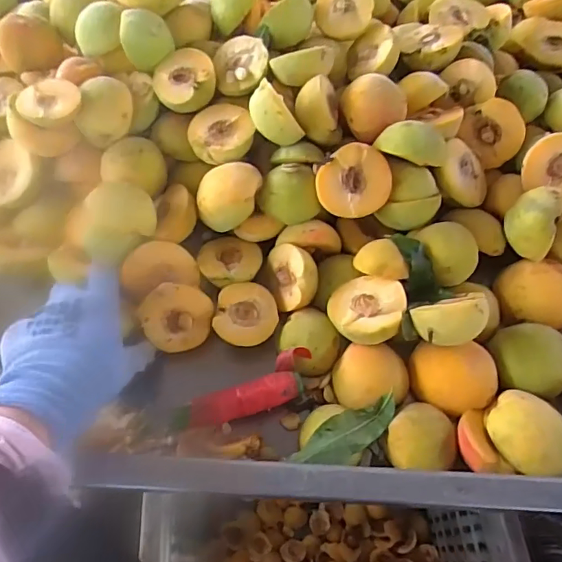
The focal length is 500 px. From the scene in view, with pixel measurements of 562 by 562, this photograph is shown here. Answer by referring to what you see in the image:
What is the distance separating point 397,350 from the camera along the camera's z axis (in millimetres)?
401

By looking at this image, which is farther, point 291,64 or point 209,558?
point 209,558

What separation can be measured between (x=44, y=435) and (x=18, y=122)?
0.276 metres

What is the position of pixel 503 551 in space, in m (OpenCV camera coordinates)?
(0.224, 0.272, 0.500)

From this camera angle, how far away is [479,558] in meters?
0.549

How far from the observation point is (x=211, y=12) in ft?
1.641

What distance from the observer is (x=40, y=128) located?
432 mm

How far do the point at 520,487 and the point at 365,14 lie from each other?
17.53 inches

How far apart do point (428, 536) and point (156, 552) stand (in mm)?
418

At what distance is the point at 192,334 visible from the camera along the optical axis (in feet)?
1.385

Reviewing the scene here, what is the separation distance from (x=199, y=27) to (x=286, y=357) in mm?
346

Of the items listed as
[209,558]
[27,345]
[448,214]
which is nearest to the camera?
[27,345]

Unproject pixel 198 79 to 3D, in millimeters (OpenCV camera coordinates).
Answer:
(-75, -184, 454)

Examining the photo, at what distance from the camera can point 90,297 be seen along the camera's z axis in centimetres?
37.5

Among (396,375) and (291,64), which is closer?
(396,375)

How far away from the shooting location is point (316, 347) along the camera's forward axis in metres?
0.409

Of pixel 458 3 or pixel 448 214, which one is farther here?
pixel 458 3

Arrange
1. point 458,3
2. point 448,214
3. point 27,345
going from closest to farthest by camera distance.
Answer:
point 27,345, point 448,214, point 458,3

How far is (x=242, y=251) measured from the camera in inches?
17.97

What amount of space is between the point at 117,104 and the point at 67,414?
0.278 m

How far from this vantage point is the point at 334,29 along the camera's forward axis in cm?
50.6

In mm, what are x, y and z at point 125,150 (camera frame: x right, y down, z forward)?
(-139, -117, 443)

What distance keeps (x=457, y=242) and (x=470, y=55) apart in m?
0.228
